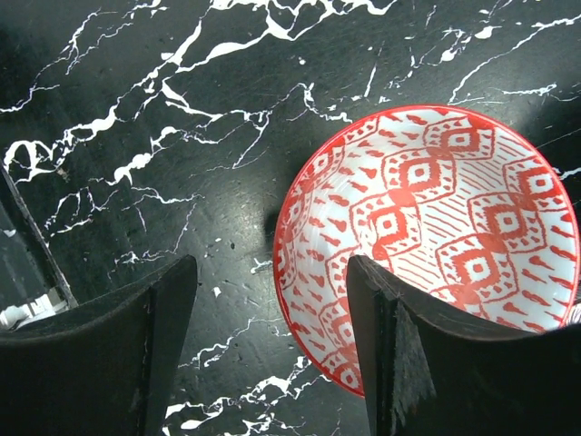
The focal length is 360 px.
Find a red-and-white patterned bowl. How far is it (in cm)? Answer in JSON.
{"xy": [434, 191], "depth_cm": 17.4}
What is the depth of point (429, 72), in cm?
19.9
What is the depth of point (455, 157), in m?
0.156
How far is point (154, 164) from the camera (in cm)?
22.5
